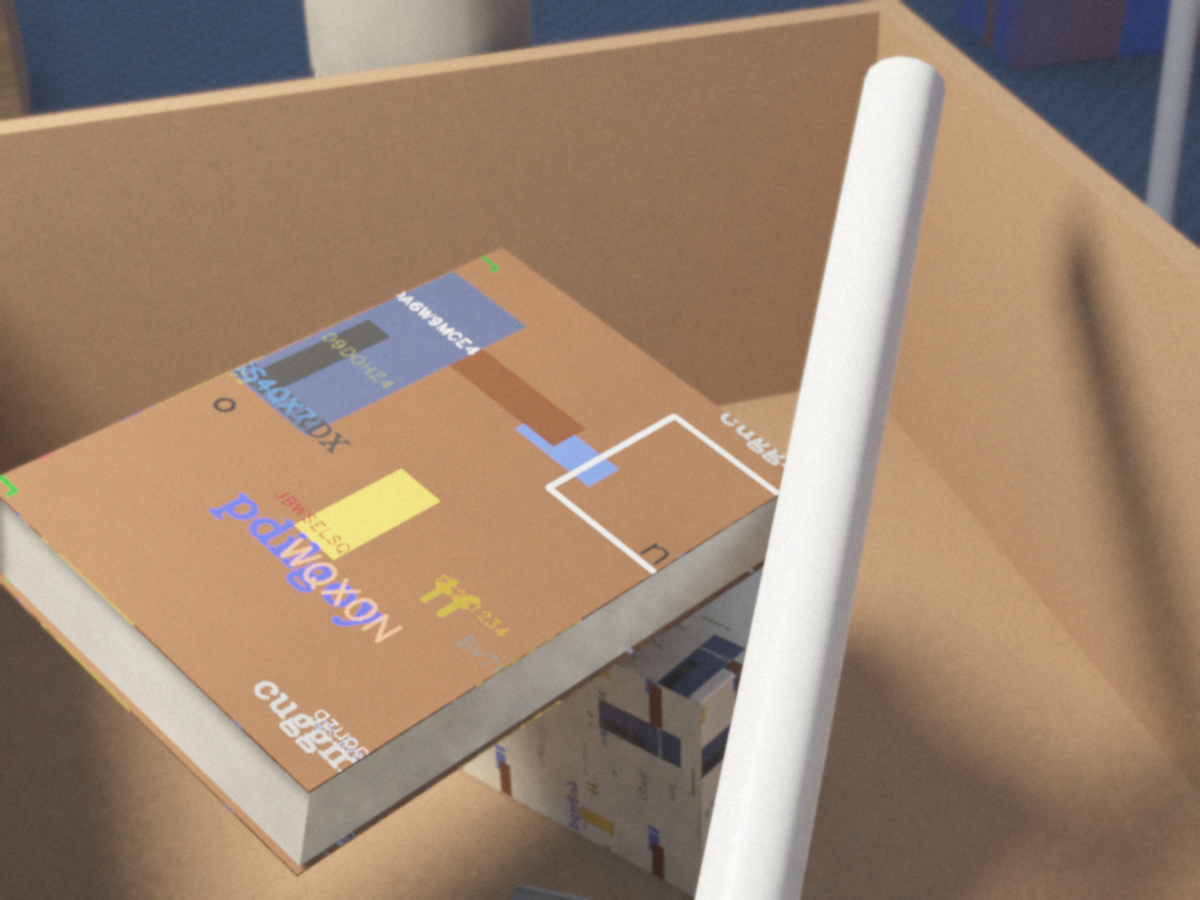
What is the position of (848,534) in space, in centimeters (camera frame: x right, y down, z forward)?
(6.6, 2.2, 55.3)

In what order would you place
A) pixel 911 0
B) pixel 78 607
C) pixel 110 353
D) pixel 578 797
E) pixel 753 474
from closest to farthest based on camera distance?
1. pixel 78 607
2. pixel 753 474
3. pixel 578 797
4. pixel 110 353
5. pixel 911 0

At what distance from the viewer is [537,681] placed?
534 mm

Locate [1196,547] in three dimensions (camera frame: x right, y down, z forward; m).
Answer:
(0.186, 0.030, 0.650)

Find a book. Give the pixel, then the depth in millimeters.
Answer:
(386, 545), 535 millimeters

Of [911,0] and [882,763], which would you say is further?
[911,0]

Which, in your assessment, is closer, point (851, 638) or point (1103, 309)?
point (1103, 309)

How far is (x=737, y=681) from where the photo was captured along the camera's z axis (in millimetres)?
613

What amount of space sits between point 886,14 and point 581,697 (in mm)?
322

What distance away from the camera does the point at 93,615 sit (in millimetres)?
518

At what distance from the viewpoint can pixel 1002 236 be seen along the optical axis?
29.27 inches

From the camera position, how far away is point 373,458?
1.833ft

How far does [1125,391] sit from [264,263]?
1.061ft

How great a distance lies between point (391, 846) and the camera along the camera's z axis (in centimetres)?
66.6

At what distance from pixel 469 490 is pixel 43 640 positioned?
0.273 meters

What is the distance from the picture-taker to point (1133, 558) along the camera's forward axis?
0.691 metres

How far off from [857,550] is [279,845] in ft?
0.558

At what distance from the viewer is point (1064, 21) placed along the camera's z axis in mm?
2755
